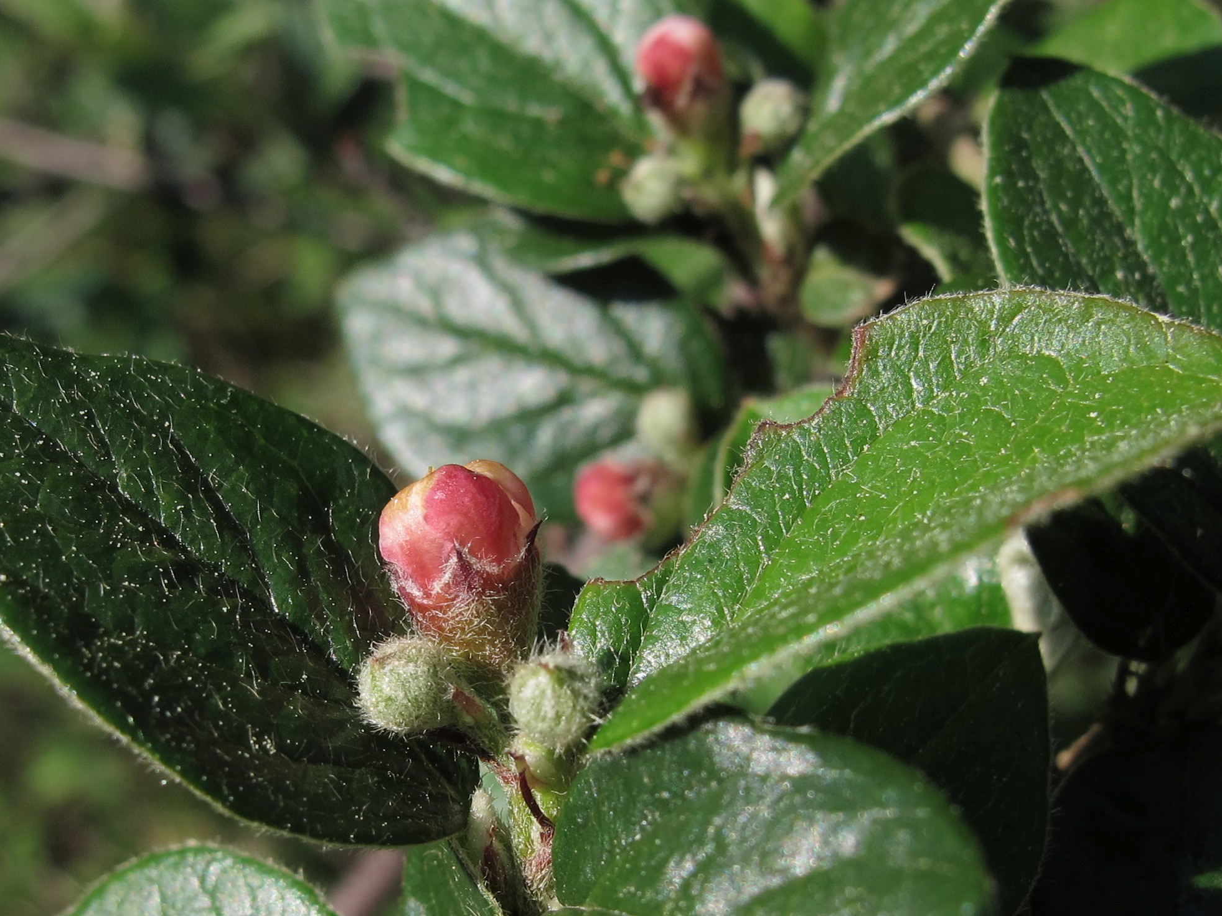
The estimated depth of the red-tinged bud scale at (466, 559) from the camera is 7.3 cm.
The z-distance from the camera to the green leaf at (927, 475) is 6.4 cm.
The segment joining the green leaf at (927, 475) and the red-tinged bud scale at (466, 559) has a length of 1.8 cm.
